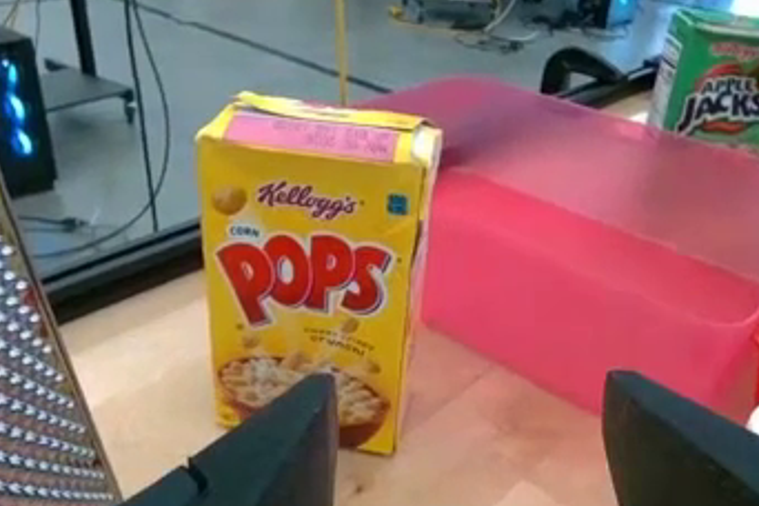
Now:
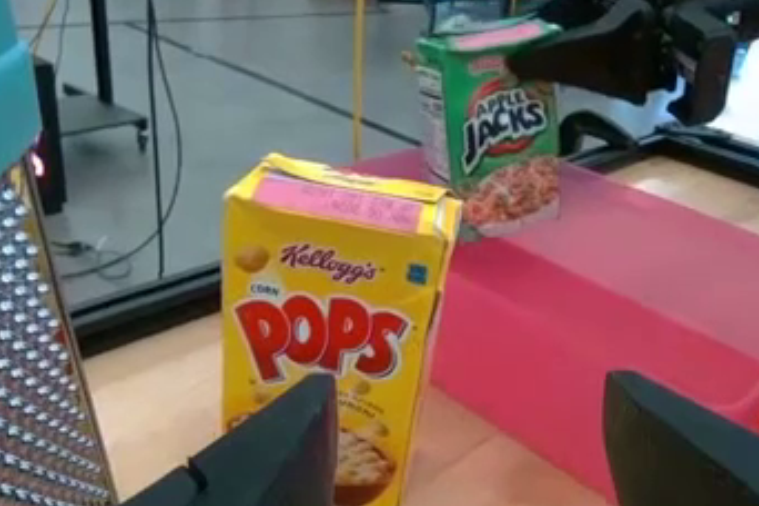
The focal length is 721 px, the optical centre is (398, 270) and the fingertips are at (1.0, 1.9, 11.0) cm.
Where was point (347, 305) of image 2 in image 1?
[329, 241]
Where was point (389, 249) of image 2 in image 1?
[367, 181]
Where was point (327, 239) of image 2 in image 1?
[303, 175]
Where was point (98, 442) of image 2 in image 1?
[81, 403]
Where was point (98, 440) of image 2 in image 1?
[81, 401]
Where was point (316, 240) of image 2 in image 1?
[292, 177]
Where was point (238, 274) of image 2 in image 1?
[216, 217]
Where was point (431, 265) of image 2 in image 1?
[411, 194]
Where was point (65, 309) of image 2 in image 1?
[36, 271]
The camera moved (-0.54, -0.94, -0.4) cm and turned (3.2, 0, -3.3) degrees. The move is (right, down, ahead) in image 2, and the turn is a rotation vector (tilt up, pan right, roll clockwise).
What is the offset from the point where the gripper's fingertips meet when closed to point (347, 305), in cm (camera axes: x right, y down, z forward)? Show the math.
In image 1: (329, 241)
Lens distortion: small
Corrected for the turn = (329, 241) rotated by (-3.2, 0, 3.3) degrees = (330, 277)
Disparity in y = 277 - 305 = -28 px
Pixels from centre = 277 - 270 = 7 px
Depth = (focal length * move down - pixels from centre * move ahead) / disparity = (721 * (-0.94) - 7 * (-0.4)) / (-28) = (-677.74 - (-2.8)) / (-28) = -674.94 / (-28) = 24.1 cm
Right of the camera = (x - centre x) * depth / focal length = (347 - 398) * 24.1 / 721 = -1.7 cm
Down from the camera = (y - centre y) * depth / focal length = (305 - 270) * 24.1 / 721 = 1.2 cm
Offset = (right, down, depth) - fingertips = (-1.7, 1.2, 24.1) - (1.0, 1.9, 11.0) = (-2.7, -0.7, 13.1) cm
Is that point where the fingertips would close? no
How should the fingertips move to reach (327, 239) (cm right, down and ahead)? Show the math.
In image 1: (303, 175)
Lens distortion: small
Corrected for the turn = (303, 175) rotated by (-3.2, 0, 3.3) degrees = (308, 210)
Disparity in y = 210 - 239 = -29 px
Pixels from centre = 210 - 270 = -60 px
Depth = (focal length * move down - pixels from centre * move ahead) / disparity = (721 * (-0.94) - (-60) * (-0.4)) / (-29) = (-677.74 - 24) / (-29) = -701.74 / (-29) = 24.2 cm
Right of the camera = (x - centre x) * depth / focal length = (327 - 398) * 24.2 / 721 = -2.4 cm
Down from the camera = (y - centre y) * depth / focal length = (239 - 270) * 24.2 / 721 = -1.0 cm
Offset = (right, down, depth) - fingertips = (-2.4, -1.0, 24.2) - (1.0, 1.9, 11.0) = (-3.4, -2.9, 13.2) cm
Is that point where the fingertips would close? no
